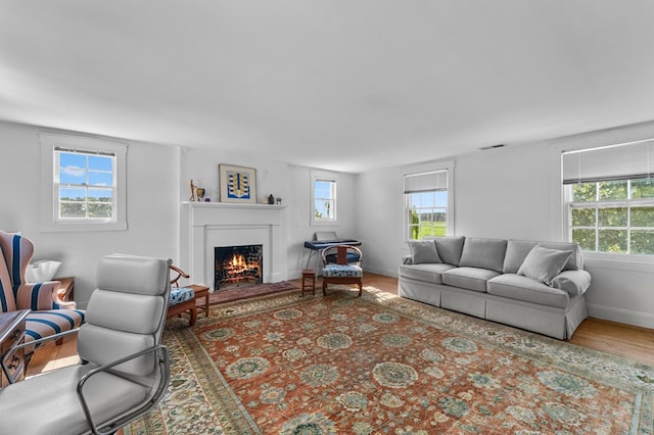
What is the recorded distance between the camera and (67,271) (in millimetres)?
3826

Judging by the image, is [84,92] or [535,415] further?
[84,92]

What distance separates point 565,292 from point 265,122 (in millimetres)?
3840

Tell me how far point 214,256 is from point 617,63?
5.34 meters

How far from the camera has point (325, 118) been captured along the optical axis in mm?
3350

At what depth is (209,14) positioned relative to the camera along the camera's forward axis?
1639 millimetres

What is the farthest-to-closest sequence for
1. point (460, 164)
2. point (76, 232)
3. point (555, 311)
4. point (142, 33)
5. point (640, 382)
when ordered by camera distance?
point (460, 164) > point (76, 232) > point (555, 311) > point (640, 382) > point (142, 33)

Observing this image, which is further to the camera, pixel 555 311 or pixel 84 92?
pixel 555 311

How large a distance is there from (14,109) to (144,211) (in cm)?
178

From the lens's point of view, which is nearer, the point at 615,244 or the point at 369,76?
the point at 369,76

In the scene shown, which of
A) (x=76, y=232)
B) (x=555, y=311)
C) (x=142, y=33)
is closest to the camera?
(x=142, y=33)

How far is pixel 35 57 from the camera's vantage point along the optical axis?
2.06 meters

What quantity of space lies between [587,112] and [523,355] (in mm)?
2592

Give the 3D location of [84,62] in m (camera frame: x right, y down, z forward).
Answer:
(-1.78, -1.13, 2.14)

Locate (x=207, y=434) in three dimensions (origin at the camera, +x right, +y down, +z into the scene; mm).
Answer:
(-714, 1303, 1752)

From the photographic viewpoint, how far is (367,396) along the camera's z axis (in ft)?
6.95

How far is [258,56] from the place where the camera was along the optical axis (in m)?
2.07

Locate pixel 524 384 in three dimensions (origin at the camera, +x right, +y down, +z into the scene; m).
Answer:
(1.55, 1.31, 2.28)

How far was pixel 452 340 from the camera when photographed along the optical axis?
10.1 feet

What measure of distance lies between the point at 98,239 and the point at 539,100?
5.53 metres

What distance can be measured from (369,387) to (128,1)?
9.41ft

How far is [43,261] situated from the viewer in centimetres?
353

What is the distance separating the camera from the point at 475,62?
2137 millimetres
